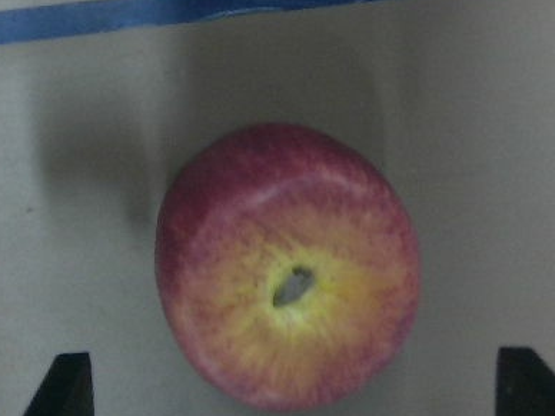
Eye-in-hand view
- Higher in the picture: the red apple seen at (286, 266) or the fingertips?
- In the picture, the red apple seen at (286, 266) appears higher than the fingertips.
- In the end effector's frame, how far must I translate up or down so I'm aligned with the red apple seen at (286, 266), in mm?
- Go 21 mm up.
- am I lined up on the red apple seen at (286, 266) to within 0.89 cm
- Nope
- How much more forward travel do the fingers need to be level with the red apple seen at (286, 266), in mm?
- 11 mm from the fingertips.
